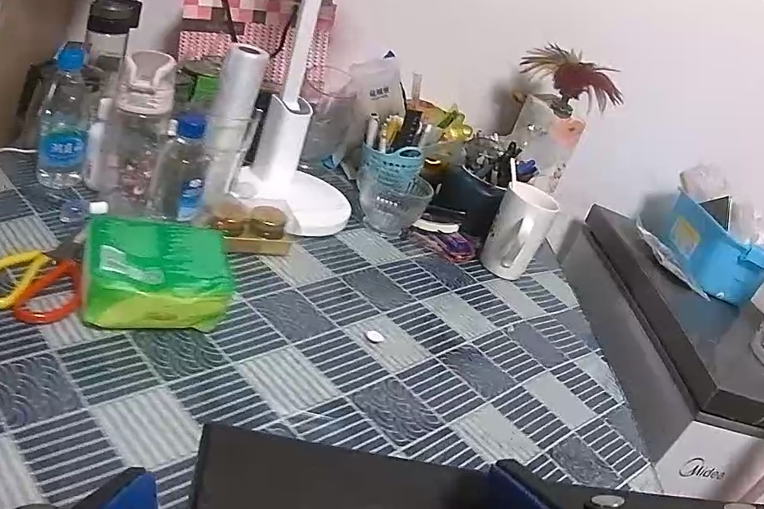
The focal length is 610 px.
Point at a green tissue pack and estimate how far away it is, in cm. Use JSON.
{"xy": [151, 273], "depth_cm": 52.0}
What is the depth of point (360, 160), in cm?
89.3
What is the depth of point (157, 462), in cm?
43.6
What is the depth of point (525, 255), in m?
0.801
